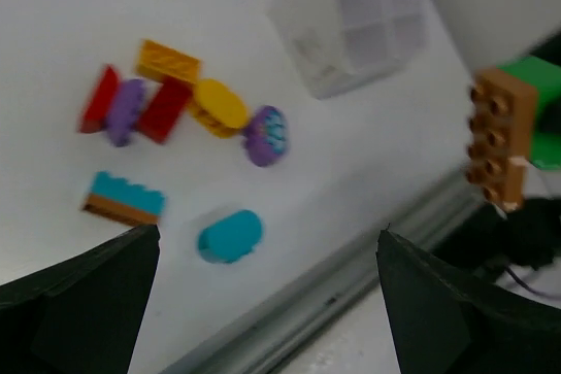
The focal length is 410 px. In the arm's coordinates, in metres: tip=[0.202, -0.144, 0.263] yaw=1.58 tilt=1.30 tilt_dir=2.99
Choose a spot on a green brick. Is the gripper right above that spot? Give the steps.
Green brick: pixel (553, 80)
Where the gripper would land: (128, 300)
Offset right in the image ~ 0.100 m
Offset up in the image ~ 0.066 m
Image right, in the arm's axes = (cos(yaw), sin(yaw)) = (cos(1.58), sin(1.58)) = (-0.009, 1.000)
Image up, in the arm's axes = (-sin(yaw), cos(yaw)) = (-1.000, -0.009)
Move = offset right * image right + offset up * image up = 0.100 * (-0.009, 1.000) + 0.066 * (-1.000, -0.009) = (-0.067, 0.099) m
Goal = tip + move = (0.202, -0.144) + (-0.067, 0.099) = (0.135, -0.045) m
Length of the move = sqrt((-0.067)**2 + 0.099**2) = 0.120 m
Lined up (within 0.02 m)? 0.120 >= 0.02, so no
